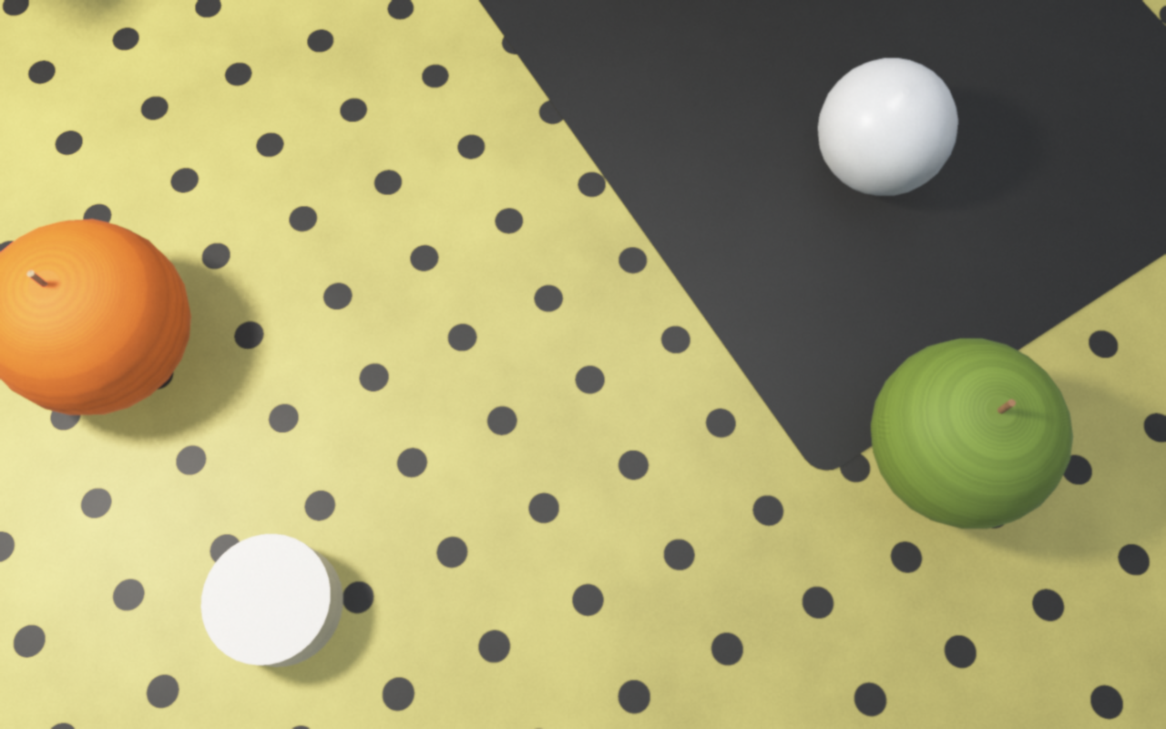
camera to the cylinder at (x=271, y=601) distance pls
a: 15.9 in
b: 10.1 in
c: 6.4 in
d: 25.1 in
Answer: a
Depth of the ball at (x=887, y=127) from the viewer?
a: 24.0 in
b: 16.9 in
c: 12.0 in
Answer: b
camera to pixel (x=1135, y=718) distance pls
a: 8.7 in
b: 2.5 in
c: 4.6 in
d: 16.3 in
Answer: d
From the camera, how far is pixel (x=894, y=287)?
a: 18.3 in
b: 4.7 in
c: 9.2 in
d: 2.4 in
Answer: a
How far off is the ball at (x=887, y=127) from pixel (x=1135, y=718)?
a: 41.4 in
b: 20.1 in
c: 9.7 in
d: 4.7 in
Answer: c
How far from the camera would you say pixel (x=130, y=371) is?
a: 10.5 in
b: 16.0 in
Answer: b
I'd like the distance from the camera to pixel (x=1017, y=577).
a: 16.9 in
b: 32.3 in
c: 4.6 in
d: 8.8 in
Answer: a
What is the distance between the camera and pixel (x=979, y=296)?
a: 27.5 in
b: 18.3 in
c: 12.2 in
d: 41.4 in
Answer: b
